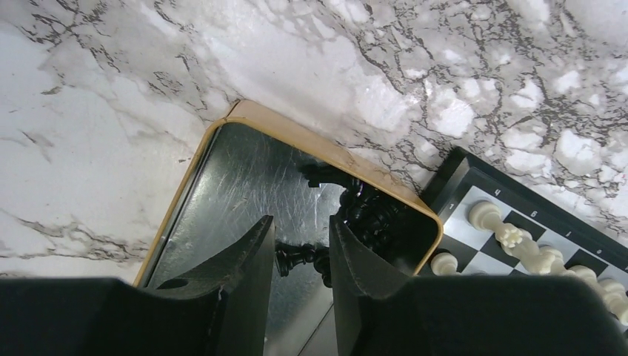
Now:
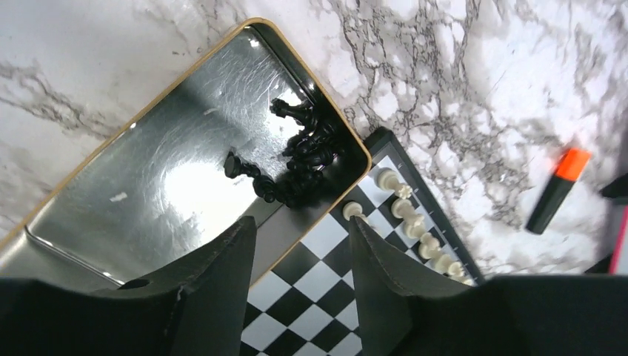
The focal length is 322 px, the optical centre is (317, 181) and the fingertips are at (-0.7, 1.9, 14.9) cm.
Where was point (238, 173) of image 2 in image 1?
[291, 267]
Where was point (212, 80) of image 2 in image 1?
[226, 173]
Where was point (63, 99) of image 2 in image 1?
[107, 239]
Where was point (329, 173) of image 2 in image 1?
[397, 232]
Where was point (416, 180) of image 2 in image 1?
[530, 199]
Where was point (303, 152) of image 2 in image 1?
[356, 218]
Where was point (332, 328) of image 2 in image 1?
out of view
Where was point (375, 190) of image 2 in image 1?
[469, 231]
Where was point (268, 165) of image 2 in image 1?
[322, 237]
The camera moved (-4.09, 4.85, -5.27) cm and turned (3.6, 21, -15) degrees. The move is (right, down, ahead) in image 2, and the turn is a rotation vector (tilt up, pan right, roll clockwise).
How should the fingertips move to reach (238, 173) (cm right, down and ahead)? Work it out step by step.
Match in image 1: (291, 267)
Lens distortion: small
With the camera's turn undone = (291, 267) rotated by (-3.6, -21, 15) degrees = (133, 273)
Parallax in x = 133 - 238 = -105 px
Pixels from centre = 133 - 317 = -184 px
Depth = (focal length * move right - pixels from centre * move ahead) / parallax = (322 * (-4.09) - (-184) * (-5.27)) / (-105) = (-1316.98 - 969.68) / (-105) = -2286.66 / (-105) = 21.8 cm
Right of the camera = (x - centre x) * depth / focal length = (238 - 317) * 21.8 / 322 = -5.3 cm
Down from the camera = (y - centre y) * depth / focal length = (173 - 181) * 21.8 / 322 = -0.5 cm
Offset = (right, down, depth) - fingertips = (-5.3, -0.5, 21.8) - (-0.7, 1.9, 14.9) = (-4.6, -2.4, 6.9) cm
Would the fingertips close on that exact spot? no
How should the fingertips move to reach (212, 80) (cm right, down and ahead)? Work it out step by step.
Match in image 1: (226, 173)
Lens distortion: small
With the camera's turn undone = (226, 173) rotated by (-3.6, -21, 15) degrees = (82, 148)
Parallax in x = 82 - 212 = -130 px
Pixels from centre = 82 - 317 = -235 px
Depth = (focal length * move right - pixels from centre * move ahead) / parallax = (322 * (-4.09) - (-235) * (-5.27)) / (-130) = (-1316.98 - 1238.45) / (-130) = -2555.43 / (-130) = 19.7 cm
Right of the camera = (x - centre x) * depth / focal length = (212 - 317) * 19.7 / 322 = -6.4 cm
Down from the camera = (y - centre y) * depth / focal length = (80 - 181) * 19.7 / 322 = -6.2 cm
Offset = (right, down, depth) - fingertips = (-6.4, -6.2, 19.7) - (-0.7, 1.9, 14.9) = (-5.7, -8.1, 4.8) cm
Would the fingertips close on that exact spot? no
